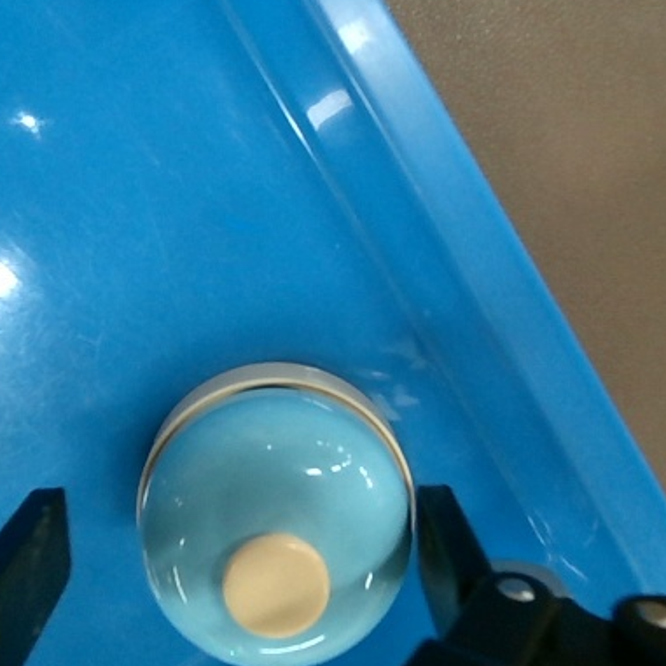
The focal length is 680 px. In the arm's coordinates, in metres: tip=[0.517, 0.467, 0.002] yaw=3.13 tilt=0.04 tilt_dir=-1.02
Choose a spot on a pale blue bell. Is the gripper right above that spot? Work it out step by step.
Pale blue bell: pixel (273, 539)
Spot straight below the gripper: (241, 505)
Offset right in the picture: about 0.009 m
Offset up in the picture: about 0.010 m (measured parallel to the ground, though from here the point appears below the landing spot)
Picture right, in the arm's axes = (cos(yaw), sin(yaw)) = (cos(3.13), sin(3.13)) = (-1.000, 0.012)
Picture up, in the arm's axes = (-sin(yaw), cos(yaw)) = (-0.012, -1.000)
Move = offset right * picture right + offset up * picture up = 0.009 * (-1.000, 0.012) + 0.010 * (-0.012, -1.000) = (-0.009, -0.010) m
Target = tip + move = (0.517, 0.467) + (-0.009, -0.010) = (0.508, 0.457) m
Length of the move = sqrt((-0.009)^2 + (-0.010)^2) = 0.013 m
Lined up (within 0.02 m)? 0.013 < 0.02, so yes
